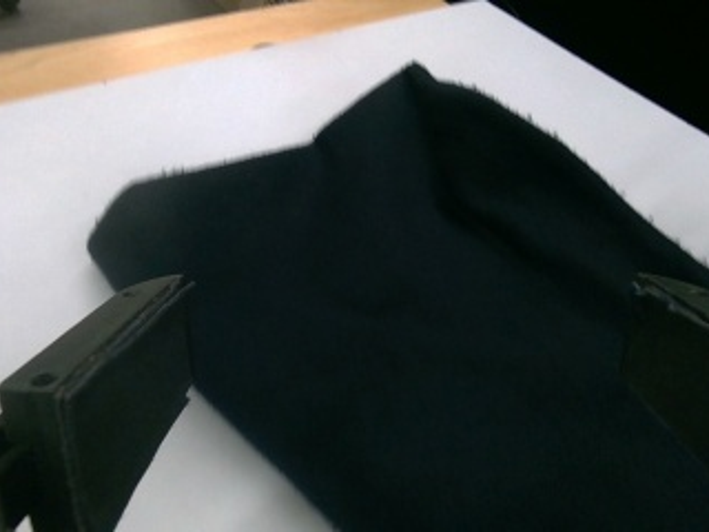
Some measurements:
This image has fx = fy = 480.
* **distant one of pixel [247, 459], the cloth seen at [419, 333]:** cloth seen at [419, 333]
